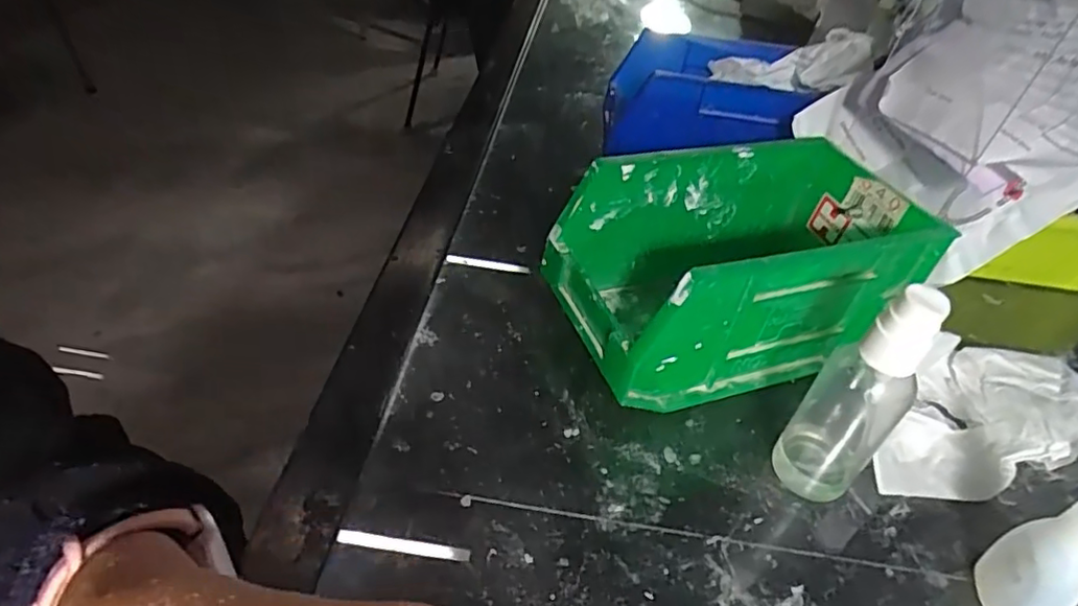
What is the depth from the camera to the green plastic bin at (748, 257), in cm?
33.0
